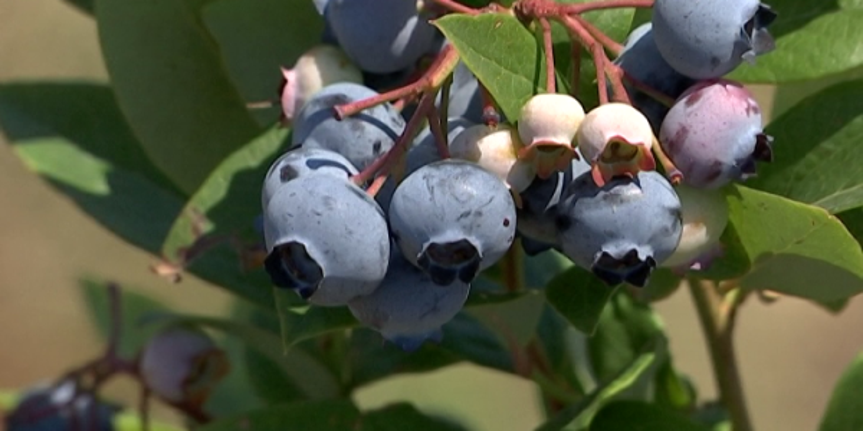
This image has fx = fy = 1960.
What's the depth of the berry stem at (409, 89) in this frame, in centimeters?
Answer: 20.6
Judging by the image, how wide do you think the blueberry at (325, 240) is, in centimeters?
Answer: 1.4
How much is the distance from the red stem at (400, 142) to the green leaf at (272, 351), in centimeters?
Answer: 8.6
